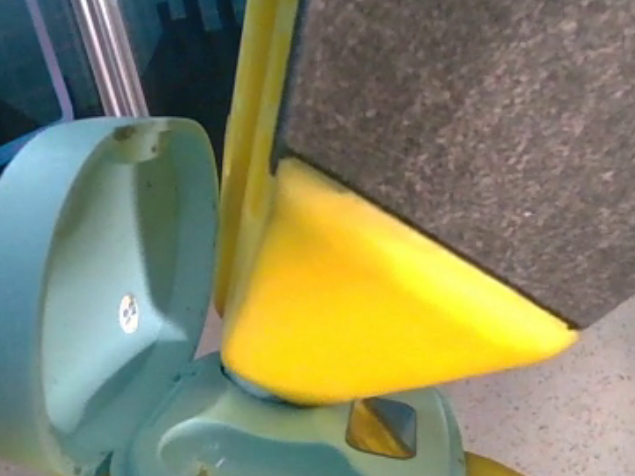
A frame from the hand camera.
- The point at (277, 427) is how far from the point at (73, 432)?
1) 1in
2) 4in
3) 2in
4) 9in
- 1) 1in
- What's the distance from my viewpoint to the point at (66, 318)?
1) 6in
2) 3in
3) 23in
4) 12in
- 2) 3in
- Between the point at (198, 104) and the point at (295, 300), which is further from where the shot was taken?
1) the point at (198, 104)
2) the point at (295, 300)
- 1) the point at (198, 104)
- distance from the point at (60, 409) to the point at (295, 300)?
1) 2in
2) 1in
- 2) 1in
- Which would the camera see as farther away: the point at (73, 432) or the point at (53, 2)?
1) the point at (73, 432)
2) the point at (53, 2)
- 2) the point at (53, 2)
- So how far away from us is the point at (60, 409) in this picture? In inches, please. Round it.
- 3in.
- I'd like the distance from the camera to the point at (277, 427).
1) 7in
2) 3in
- 2) 3in
